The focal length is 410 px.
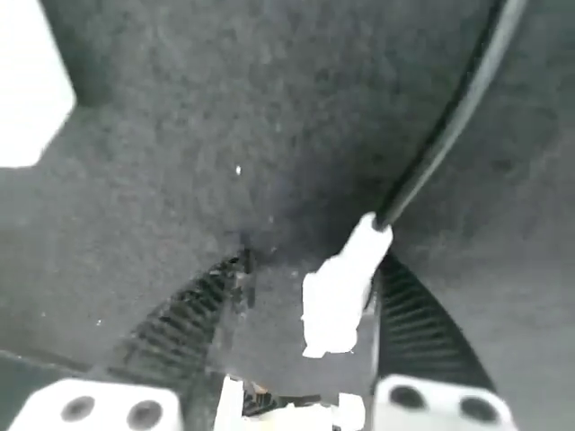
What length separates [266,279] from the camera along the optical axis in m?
0.14

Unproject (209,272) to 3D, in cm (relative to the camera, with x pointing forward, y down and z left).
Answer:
(11.6, 1.8, 2.1)

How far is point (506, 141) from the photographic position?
0.290 ft

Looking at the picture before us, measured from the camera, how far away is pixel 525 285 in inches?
4.98

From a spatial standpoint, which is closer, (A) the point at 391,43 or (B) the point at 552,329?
(A) the point at 391,43

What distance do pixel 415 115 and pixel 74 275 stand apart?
0.401ft

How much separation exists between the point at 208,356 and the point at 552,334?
0.13 metres

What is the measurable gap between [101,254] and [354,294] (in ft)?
0.27

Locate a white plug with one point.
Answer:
(334, 297)

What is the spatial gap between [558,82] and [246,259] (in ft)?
0.28

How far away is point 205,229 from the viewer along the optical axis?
0.12 m

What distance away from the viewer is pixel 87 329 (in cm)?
17.3

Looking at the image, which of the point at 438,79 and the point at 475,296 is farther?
the point at 475,296

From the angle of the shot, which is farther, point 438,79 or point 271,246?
point 271,246

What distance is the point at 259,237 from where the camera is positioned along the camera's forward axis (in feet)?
0.39

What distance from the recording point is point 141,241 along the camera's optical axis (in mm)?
125

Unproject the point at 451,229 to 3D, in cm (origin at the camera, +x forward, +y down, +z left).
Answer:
(11.1, 0.6, -4.6)

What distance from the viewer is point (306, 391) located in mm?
209
